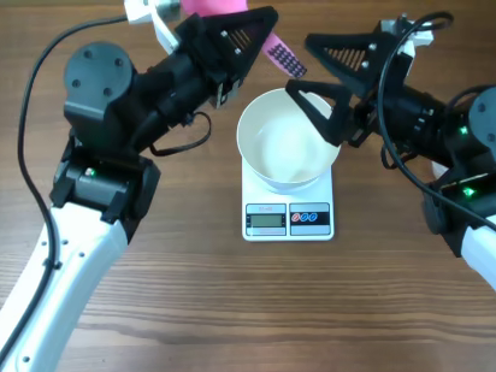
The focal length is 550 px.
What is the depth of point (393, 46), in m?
0.517
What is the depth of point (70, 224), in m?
0.472
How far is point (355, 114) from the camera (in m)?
0.554
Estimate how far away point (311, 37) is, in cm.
52.8
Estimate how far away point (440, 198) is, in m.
0.553
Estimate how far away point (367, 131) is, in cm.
56.6
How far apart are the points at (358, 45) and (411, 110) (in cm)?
8.3
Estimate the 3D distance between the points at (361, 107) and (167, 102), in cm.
19.4
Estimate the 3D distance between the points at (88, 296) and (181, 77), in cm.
21.8
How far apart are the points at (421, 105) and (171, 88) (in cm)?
24.6
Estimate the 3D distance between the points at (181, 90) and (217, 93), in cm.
3.6
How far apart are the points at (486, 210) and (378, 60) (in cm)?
17.8
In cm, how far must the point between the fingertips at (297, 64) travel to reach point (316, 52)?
4.8
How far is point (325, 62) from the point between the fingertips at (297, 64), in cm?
5.5
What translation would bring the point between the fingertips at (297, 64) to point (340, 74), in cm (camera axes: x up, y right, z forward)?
-2.4, 3.6, -5.4
